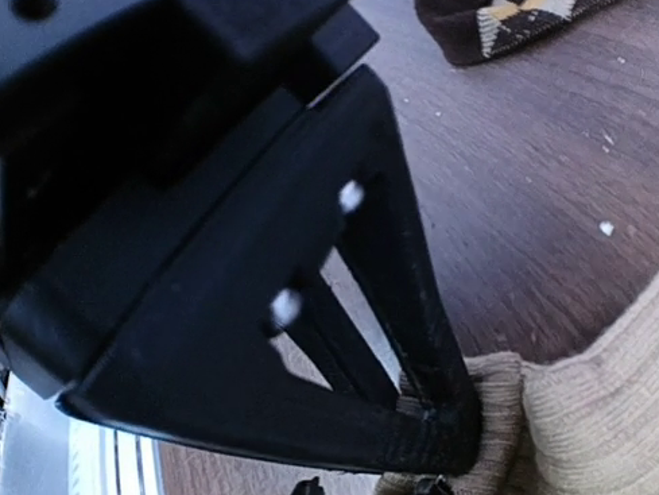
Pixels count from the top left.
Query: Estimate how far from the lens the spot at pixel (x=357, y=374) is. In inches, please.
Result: Approximately 3.8 in.
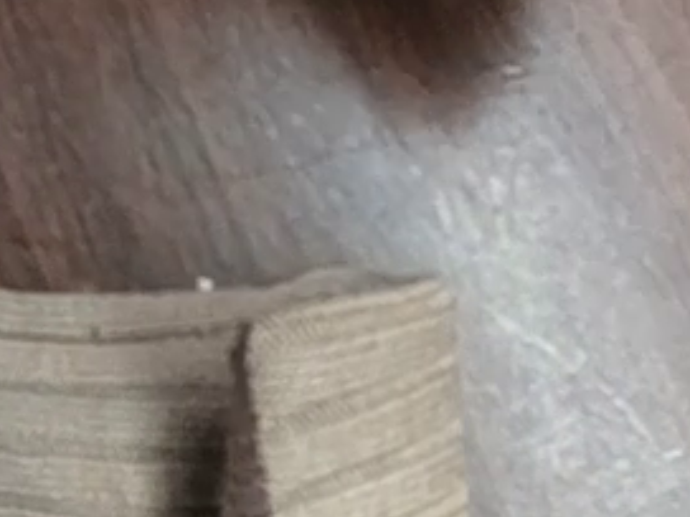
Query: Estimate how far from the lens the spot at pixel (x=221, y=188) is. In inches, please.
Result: Approximately 3.9 in.
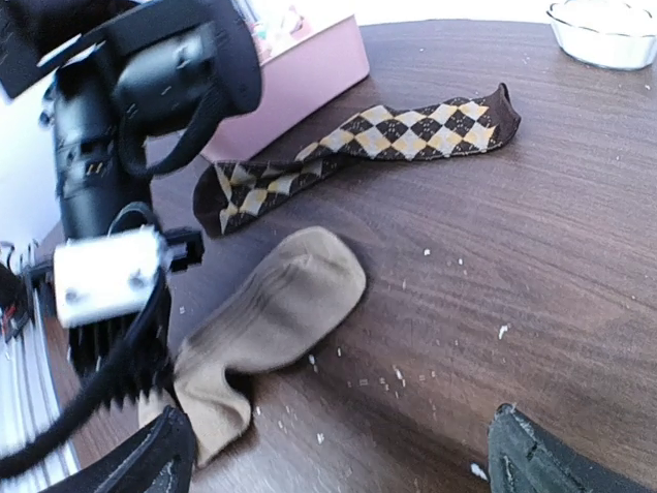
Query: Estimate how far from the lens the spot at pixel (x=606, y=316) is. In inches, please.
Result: Approximately 5.2 in.
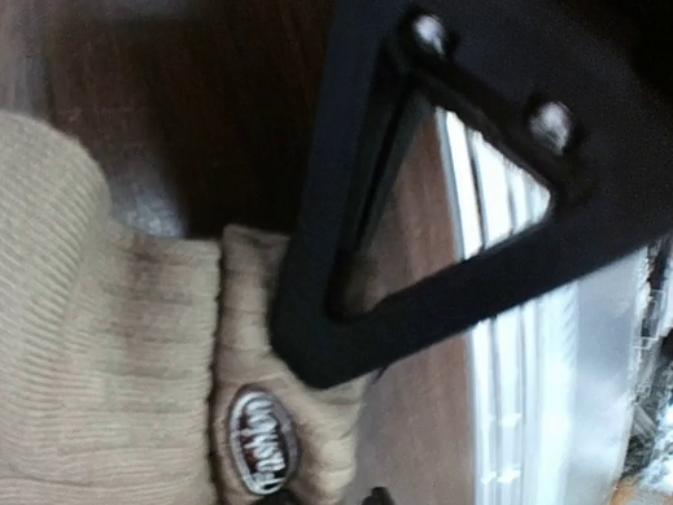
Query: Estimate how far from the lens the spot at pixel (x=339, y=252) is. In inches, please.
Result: Approximately 2.9 in.
